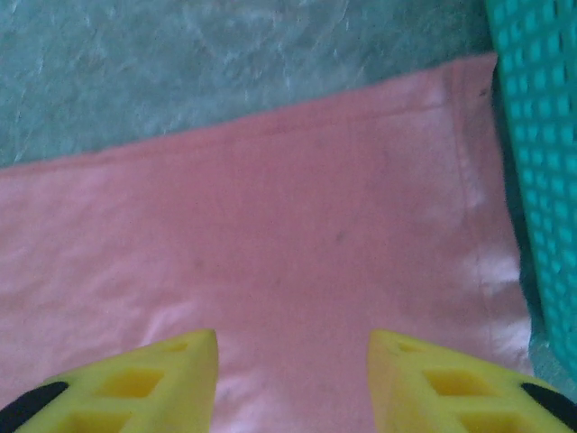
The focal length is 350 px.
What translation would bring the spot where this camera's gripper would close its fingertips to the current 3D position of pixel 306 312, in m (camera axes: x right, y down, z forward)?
(0.007, 0.020, 0.104)

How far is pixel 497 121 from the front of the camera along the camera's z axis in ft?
0.587

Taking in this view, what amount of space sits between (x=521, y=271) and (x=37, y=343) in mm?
275

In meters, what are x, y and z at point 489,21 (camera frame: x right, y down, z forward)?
(0.094, -0.091, 0.166)

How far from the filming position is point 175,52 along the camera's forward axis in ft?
0.565

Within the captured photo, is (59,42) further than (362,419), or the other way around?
(362,419)

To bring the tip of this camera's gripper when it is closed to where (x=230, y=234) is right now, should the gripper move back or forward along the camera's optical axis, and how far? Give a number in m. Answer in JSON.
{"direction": "forward", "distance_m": 0.096}

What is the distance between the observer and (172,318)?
0.646ft

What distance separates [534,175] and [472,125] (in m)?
0.038

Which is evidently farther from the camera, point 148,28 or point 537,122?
point 148,28

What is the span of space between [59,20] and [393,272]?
212mm

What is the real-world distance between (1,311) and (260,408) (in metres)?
0.156

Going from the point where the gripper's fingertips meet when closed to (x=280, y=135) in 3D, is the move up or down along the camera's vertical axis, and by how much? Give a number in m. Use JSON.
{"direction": "up", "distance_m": 0.075}

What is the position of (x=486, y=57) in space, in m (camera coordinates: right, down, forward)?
(0.096, -0.077, 0.173)

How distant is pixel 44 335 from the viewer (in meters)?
0.197

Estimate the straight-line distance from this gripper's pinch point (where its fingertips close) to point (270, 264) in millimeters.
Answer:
100

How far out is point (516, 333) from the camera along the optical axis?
201 mm

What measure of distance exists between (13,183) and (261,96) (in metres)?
0.137

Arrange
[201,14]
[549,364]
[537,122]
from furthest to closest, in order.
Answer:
1. [549,364]
2. [201,14]
3. [537,122]

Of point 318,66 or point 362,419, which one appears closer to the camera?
point 318,66

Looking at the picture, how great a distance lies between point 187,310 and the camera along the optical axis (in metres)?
0.196

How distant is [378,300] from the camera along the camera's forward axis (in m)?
0.197

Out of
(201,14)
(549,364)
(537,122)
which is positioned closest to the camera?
(537,122)

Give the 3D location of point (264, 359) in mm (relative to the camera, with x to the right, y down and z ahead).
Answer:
(-16, 84, 202)

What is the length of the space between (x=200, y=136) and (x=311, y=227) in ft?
0.244

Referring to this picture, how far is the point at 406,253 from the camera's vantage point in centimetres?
19.2

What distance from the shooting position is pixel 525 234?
0.622ft
